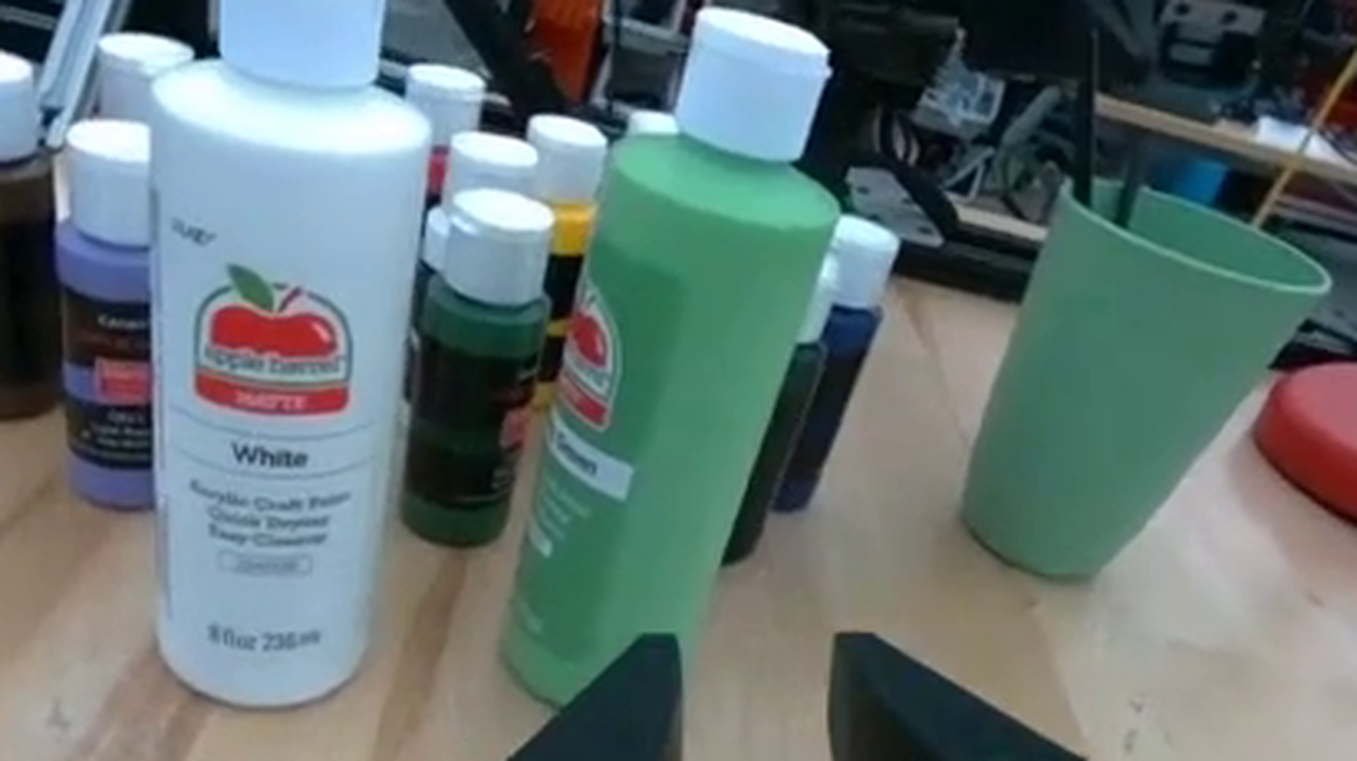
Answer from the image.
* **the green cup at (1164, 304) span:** 133 millimeters
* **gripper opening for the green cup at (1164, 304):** 70 millimeters
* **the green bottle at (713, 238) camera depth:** 202 millimeters
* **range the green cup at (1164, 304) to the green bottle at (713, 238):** 171 millimeters
